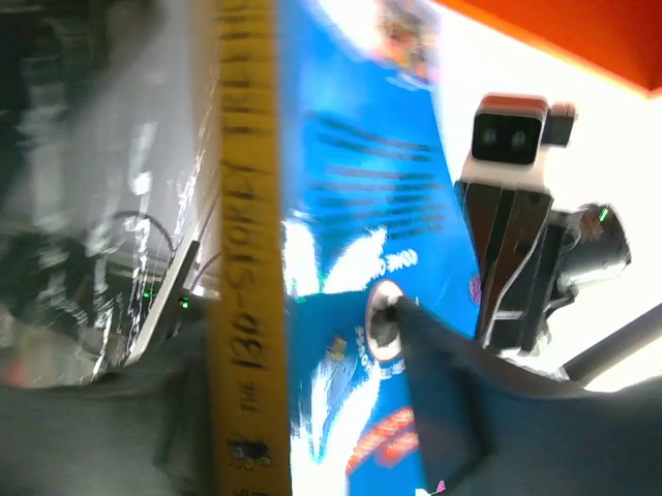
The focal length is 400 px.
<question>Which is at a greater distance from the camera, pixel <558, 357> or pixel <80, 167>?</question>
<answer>pixel <558, 357></answer>
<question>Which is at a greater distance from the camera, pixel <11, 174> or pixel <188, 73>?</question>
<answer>pixel <188, 73></answer>
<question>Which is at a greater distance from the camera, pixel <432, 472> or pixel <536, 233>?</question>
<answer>pixel <536, 233></answer>
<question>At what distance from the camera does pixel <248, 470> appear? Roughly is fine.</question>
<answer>7 cm</answer>
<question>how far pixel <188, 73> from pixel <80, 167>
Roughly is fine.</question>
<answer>11 cm</answer>
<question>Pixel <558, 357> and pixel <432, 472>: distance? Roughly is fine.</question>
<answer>108 cm</answer>
